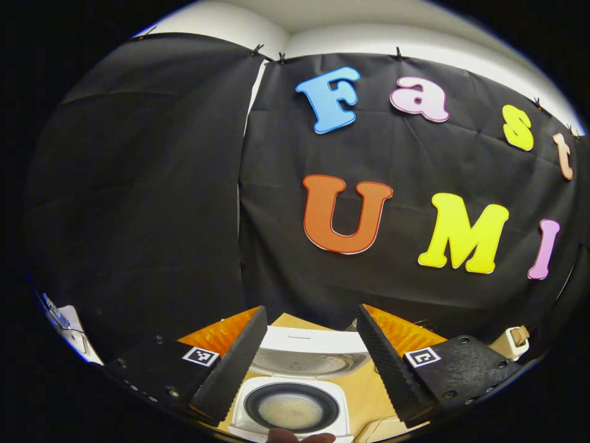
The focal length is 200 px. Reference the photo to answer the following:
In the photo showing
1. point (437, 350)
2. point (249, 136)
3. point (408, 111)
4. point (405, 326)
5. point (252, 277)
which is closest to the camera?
point (437, 350)

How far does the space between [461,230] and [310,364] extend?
2.088 ft

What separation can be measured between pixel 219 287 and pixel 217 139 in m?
0.67

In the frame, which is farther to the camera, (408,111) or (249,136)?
(249,136)

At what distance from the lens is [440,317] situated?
1.715 feet

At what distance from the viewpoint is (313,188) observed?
0.69 metres

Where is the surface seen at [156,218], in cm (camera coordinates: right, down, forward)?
(-46.8, -1.3, 53.6)

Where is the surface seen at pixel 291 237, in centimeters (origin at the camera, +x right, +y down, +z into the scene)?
(-1.6, 7.0, 74.4)

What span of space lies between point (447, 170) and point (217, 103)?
85.8cm

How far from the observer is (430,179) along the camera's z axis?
1.692 feet

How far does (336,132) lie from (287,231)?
0.45 m

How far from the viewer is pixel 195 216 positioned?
2.114 ft

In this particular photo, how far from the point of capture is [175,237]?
1.971ft

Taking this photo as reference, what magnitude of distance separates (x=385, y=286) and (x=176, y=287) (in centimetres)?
79.3

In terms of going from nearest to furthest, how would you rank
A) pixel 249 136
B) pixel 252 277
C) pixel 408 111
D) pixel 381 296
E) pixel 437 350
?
pixel 437 350
pixel 408 111
pixel 381 296
pixel 249 136
pixel 252 277

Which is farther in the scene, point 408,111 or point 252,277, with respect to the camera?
point 252,277

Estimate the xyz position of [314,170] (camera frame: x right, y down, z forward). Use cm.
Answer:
(6.6, -20.6, 67.7)

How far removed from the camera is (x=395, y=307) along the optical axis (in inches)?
23.90

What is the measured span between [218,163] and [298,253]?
1.615 feet

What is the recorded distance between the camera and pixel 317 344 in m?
0.20

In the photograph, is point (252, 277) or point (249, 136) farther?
point (252, 277)

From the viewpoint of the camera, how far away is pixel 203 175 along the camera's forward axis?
0.63 meters

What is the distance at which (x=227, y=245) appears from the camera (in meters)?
0.76
